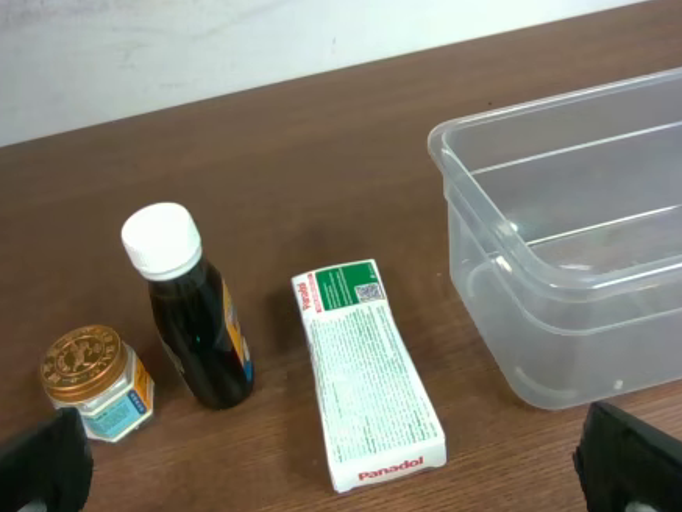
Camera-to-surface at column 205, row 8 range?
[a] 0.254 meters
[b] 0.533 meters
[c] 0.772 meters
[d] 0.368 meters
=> b
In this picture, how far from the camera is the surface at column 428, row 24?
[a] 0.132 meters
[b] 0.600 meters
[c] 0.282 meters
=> b
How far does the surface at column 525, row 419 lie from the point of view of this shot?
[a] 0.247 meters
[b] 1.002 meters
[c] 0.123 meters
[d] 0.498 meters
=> a
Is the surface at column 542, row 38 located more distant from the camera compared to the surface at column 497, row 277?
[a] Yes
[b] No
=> a
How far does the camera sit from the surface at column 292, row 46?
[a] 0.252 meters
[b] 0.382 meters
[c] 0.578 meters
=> c
